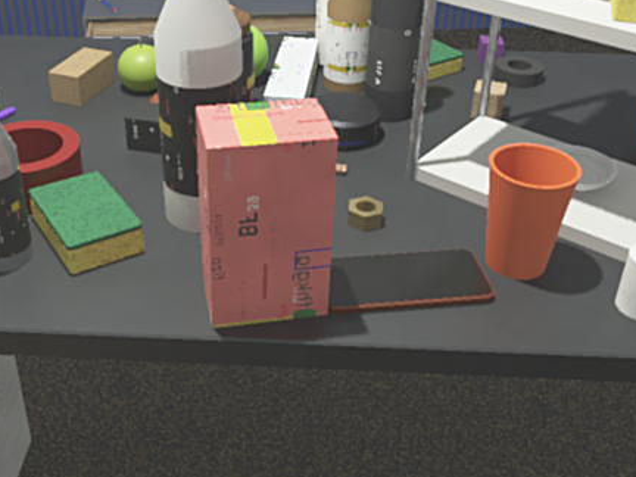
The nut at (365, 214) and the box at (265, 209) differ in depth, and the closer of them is the box.
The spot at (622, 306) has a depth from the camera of 732 mm.
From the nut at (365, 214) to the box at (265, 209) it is 191 mm.
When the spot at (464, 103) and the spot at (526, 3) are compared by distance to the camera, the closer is the spot at (526, 3).
